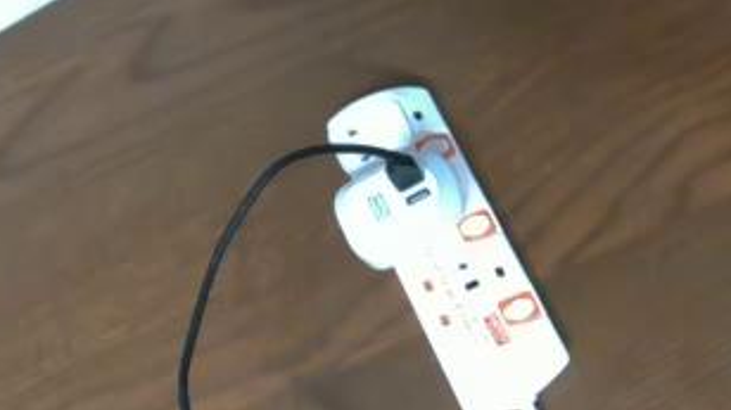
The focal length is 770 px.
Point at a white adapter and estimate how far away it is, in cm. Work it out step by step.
Location: (421, 223)
Edges: (355, 103), (518, 409)
Size in the image = sqrt((518 - 355)^2 + (409 - 103)^2) = 347 px
True size ≈ 20.6 cm
Depth = focal length * true size / size in the image = 770 * 20.6 / 347 = 45.7 cm
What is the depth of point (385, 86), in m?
0.502
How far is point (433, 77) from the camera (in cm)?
49.6
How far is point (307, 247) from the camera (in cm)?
49.5
